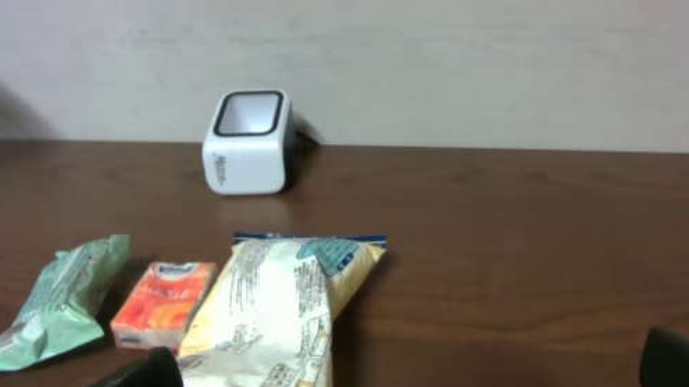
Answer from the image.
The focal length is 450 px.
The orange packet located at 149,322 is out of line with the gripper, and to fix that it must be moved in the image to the right.
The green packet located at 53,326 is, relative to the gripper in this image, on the left.
